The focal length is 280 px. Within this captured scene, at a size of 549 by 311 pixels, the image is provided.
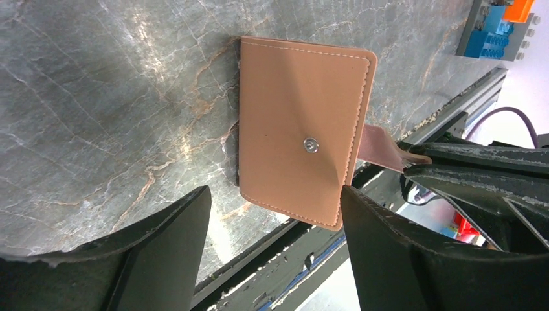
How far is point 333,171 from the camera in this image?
0.516 ft

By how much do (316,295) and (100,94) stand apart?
13.64 inches

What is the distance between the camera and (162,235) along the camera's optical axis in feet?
0.28

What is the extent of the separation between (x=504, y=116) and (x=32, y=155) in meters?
0.81

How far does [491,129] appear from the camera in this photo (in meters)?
0.66

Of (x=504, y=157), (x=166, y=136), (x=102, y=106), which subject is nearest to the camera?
(x=504, y=157)

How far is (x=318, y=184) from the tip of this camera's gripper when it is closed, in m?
0.03

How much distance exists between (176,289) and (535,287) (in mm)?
96

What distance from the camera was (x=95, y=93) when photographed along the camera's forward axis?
127mm

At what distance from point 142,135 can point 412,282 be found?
13.8 cm

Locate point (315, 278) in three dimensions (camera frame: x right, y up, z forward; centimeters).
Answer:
(4.5, -15.0, 34.4)

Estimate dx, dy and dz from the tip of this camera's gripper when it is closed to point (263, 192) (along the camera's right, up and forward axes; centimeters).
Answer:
(-0.9, -0.6, 3.9)

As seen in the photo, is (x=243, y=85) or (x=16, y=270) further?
(x=243, y=85)

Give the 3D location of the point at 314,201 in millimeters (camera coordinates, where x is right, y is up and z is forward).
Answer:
(21, -27, 170)

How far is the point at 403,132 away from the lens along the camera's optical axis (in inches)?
14.23

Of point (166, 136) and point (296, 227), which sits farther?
point (296, 227)

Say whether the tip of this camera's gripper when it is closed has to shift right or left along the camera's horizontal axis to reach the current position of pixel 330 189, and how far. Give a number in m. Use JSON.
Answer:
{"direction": "right", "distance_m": 0.032}

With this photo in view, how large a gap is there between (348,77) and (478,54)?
1.077 ft

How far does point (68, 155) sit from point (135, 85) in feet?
0.15

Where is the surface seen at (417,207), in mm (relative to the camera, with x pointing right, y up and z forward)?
(261, -96, 528)

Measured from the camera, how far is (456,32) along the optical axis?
0.35 metres

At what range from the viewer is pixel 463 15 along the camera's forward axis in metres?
0.35

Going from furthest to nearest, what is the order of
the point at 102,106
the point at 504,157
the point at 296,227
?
the point at 296,227 > the point at 102,106 > the point at 504,157

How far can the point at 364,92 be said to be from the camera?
0.14 metres

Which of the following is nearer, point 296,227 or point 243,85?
point 243,85

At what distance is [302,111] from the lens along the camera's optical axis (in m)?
0.15

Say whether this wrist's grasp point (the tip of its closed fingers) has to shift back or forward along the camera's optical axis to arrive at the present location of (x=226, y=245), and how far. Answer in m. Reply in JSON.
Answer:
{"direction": "forward", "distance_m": 0.074}
